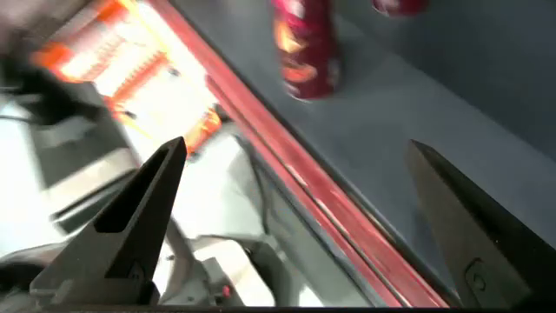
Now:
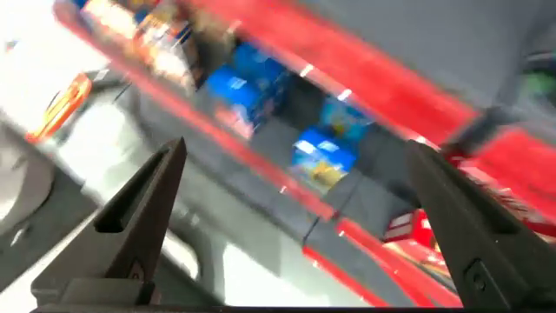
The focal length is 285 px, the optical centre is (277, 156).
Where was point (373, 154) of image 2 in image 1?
hidden
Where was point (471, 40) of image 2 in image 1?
out of view
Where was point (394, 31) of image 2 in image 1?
hidden
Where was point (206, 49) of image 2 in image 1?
hidden
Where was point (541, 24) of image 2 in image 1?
out of view
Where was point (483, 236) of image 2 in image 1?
on the gripper
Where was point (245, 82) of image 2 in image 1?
hidden
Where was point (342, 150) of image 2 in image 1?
hidden
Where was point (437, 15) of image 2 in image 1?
hidden
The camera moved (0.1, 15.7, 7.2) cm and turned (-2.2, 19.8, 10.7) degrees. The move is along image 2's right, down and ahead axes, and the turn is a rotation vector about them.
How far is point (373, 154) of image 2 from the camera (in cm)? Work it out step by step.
Same point in image 1: hidden, so can't triangulate
Estimated depth ≈ 54.1 cm
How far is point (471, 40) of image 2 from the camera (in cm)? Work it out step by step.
Same point in image 1: out of view, so can't triangulate
Estimated depth ≈ 19.7 cm
